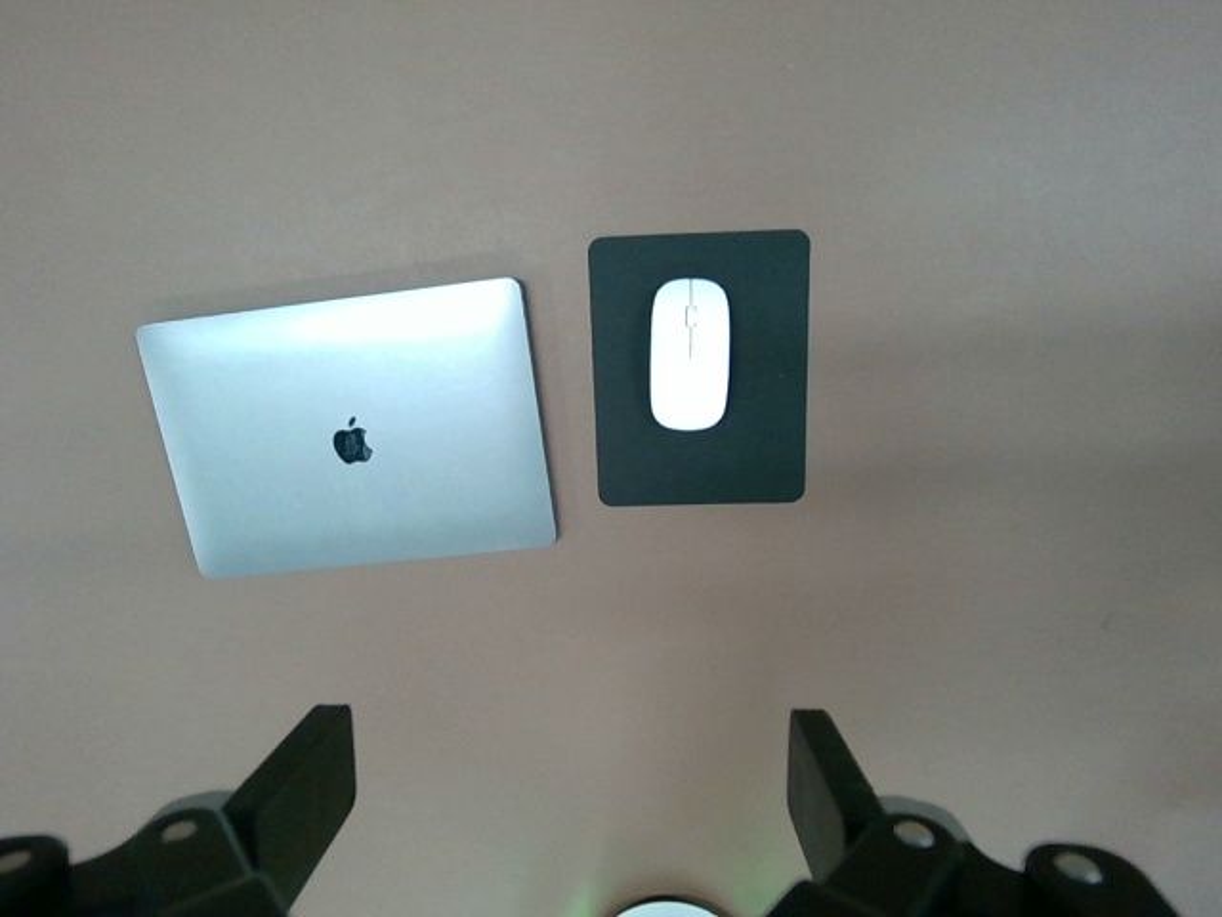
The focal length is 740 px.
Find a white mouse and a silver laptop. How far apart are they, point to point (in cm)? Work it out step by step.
White mouse: pixel (690, 329), depth ≈ 53.9 cm
Silver laptop: pixel (363, 428), depth ≈ 58.0 cm
Offset in the image plane ≈ 26.2 cm
Depth offset = 58.0 - 53.9 = 4.1 cm
Distance = √(offset in the image plane² + depth offset²) = √(26.2² + 4.1²) = 26.5 cm
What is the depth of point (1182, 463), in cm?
57.7
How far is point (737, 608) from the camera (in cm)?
61.6
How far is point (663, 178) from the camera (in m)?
0.538
